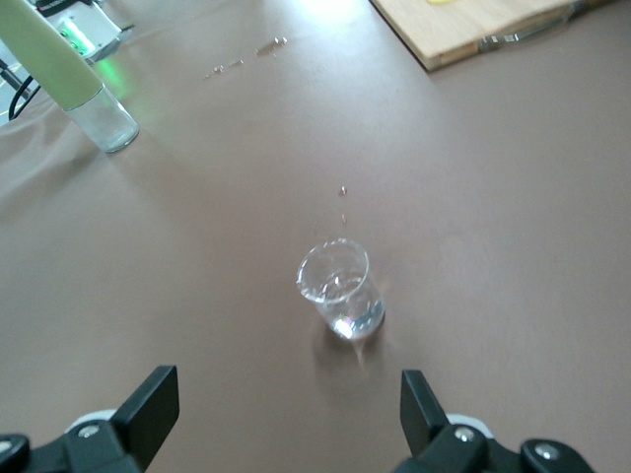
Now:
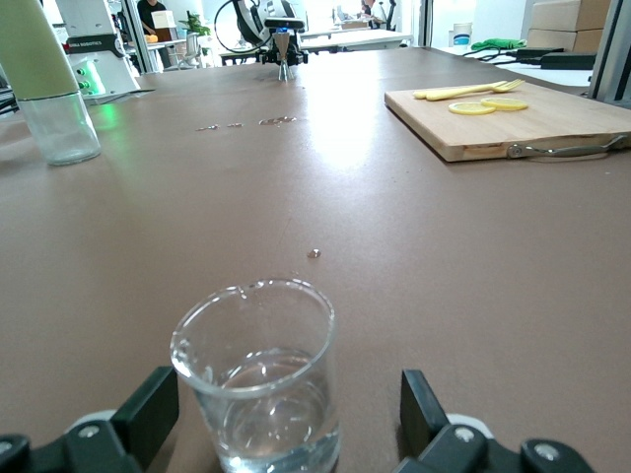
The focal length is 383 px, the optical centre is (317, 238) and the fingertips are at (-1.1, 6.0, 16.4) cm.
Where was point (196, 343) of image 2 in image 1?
[305, 279]
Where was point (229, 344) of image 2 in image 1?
[319, 274]
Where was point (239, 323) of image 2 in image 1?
[320, 264]
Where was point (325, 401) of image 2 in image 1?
[372, 289]
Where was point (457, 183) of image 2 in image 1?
[439, 95]
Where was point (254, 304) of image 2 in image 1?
[325, 254]
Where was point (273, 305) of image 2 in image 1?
[335, 253]
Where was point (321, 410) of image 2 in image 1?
[371, 293]
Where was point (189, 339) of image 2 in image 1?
[302, 278]
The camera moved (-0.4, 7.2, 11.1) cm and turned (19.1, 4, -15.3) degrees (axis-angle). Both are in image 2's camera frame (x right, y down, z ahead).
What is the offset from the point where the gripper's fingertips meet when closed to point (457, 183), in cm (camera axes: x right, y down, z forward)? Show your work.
In image 1: (439, 95)
Lens distortion: small
Without the rotation = (439, 95) rotated by (-19.1, -4, 15.3) degrees = (419, 259)
Parallax in y = 259 - 183 = 76 px
Pixels from centre = 259 - 238 = 21 px
Depth = (focal length × move down - pixels from centre × move ahead) / parallax = (383 × 7.2 - 21 × 11.1) / 76 = (2757.6 - 233.1) / 76 = 2524.5 / 76 = 33.2 cm
Right of the camera = (x - centre x) × depth / focal length = (457 - 317) × 33.2 / 383 = 12.1 cm
Down from the camera = (y - centre y) × depth / focal length = (183 - 238) × 33.2 / 383 = -4.8 cm
Offset = (right, down, depth) - fingertips = (12.1, -4.8, 33.2) - (-1.1, 6.0, 16.4) = (13.2, -10.8, 16.8) cm
Between the fingers? no
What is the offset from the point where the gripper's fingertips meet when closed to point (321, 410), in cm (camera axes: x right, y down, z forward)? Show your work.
In image 1: (371, 293)
Lens distortion: small
Without the rotation = (371, 293) rotated by (-19.1, -4, 15.3) degrees = (312, 444)
Parallax in y = 444 - 410 = 34 px
Pixels from centre = 444 - 238 = 206 px
Depth = (focal length × move down - pixels from centre × move ahead) / parallax = (383 × 7.2 - 206 × 11.1) / 34 = (2757.6 - 2286.6) / 34 = 471 / 34 = 13.9 cm
Right of the camera = (x - centre x) × depth / focal length = (321 - 317) × 13.9 / 383 = 0.1 cm
Down from the camera = (y - centre y) × depth / focal length = (410 - 238) × 13.9 / 383 = 6.2 cm
Offset = (right, down, depth) - fingertips = (0.1, 6.2, 13.9) - (-1.1, 6.0, 16.4) = (1.2, 0.2, -2.5) cm
Between the fingers? maybe
